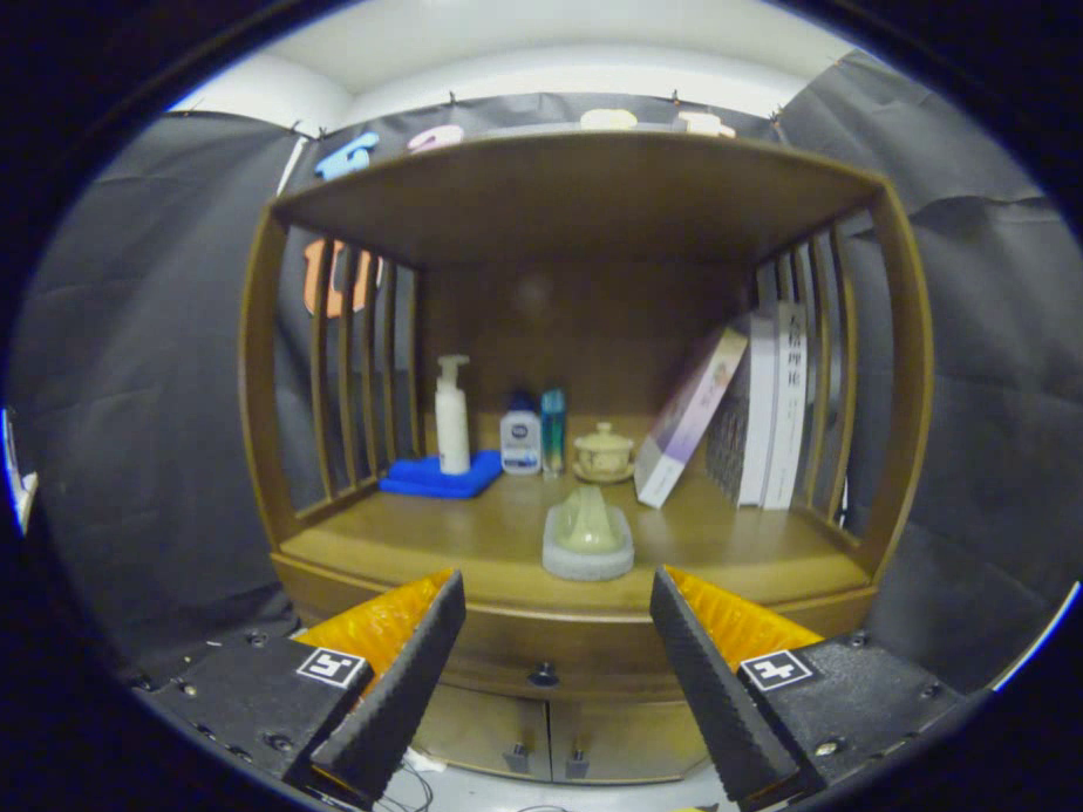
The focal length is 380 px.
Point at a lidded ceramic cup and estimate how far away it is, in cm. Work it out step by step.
Location: (604, 452)
Opposite edges: (574, 453), (634, 453)
Size in the image = 634 - 574 = 60 px
Actual size ≈ 8.0 cm
Depth = focal length * actual size / size in the image = 380 * 8.0 / 60 = 50.7 cm
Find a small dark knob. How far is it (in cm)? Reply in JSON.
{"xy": [544, 675], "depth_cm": 22.5}
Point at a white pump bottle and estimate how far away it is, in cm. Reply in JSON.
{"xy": [450, 416], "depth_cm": 51.1}
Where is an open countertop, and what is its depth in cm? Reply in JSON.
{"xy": [460, 545], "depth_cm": 32.5}
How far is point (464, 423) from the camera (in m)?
0.52
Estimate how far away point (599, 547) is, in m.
0.27
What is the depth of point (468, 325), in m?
0.56
